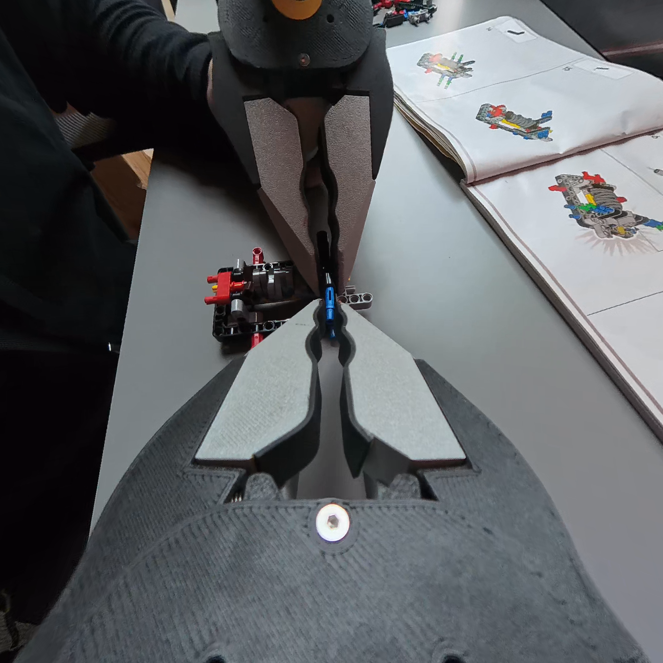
For this image, determine the depth of point <617, 207>. Answer in cm. Round it. Format: JSON
=> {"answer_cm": 20}
how far between point <341, 212> and point <470, 31>
Answer in cm. Round it. Format: JSON
=> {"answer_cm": 40}
How far does point <498, 267> sit from point <227, 118>? Answer in cm. Round it. Format: JSON
=> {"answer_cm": 19}
I'd like the distance from the camera to point <592, 501>. Answer in cm. Round it. Format: JSON
=> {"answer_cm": 13}
Would point <498, 267> be farther from the viewpoint than point <341, 212>? Format: JSON
=> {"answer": true}
Depth reading at point <470, 31>? Answer in cm. Round it. Format: JSON
=> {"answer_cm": 34}
Report the depth value at point <227, 118>. Answer in cm. Round it. Format: JSON
=> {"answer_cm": 14}
